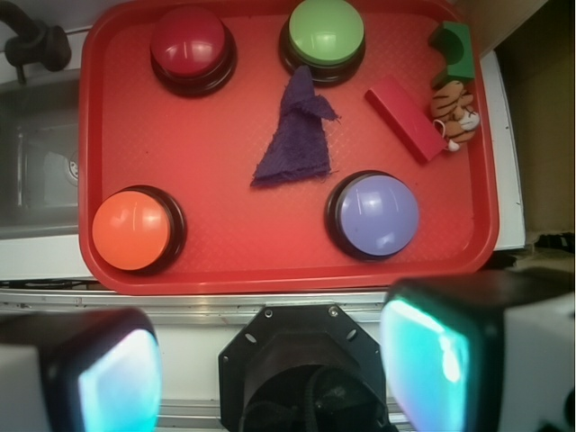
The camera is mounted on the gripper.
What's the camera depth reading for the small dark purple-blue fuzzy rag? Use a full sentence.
The camera sees the small dark purple-blue fuzzy rag at a depth of 281 mm.
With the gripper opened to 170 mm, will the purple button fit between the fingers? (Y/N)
Y.
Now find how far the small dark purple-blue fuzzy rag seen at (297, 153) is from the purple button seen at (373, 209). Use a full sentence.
The segment joining the purple button seen at (373, 209) and the small dark purple-blue fuzzy rag seen at (297, 153) has a length of 87 mm.
